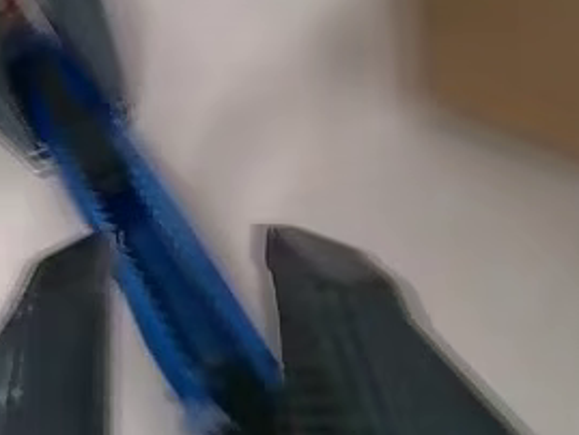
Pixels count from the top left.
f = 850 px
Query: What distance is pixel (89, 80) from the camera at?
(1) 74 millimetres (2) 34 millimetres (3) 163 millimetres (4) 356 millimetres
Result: (3)
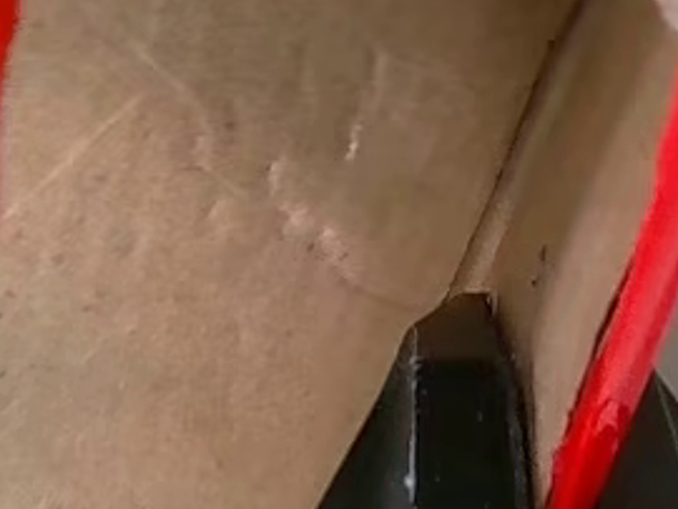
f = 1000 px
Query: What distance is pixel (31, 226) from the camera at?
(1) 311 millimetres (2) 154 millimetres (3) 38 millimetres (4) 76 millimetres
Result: (4)
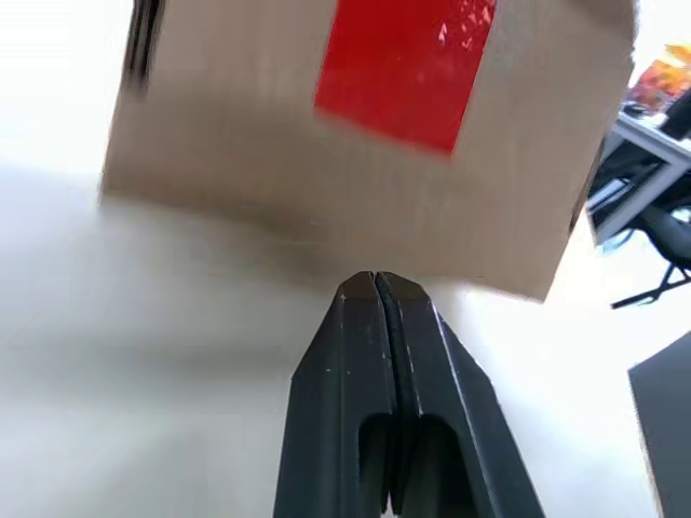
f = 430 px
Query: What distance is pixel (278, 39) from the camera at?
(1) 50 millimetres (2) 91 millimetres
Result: (2)
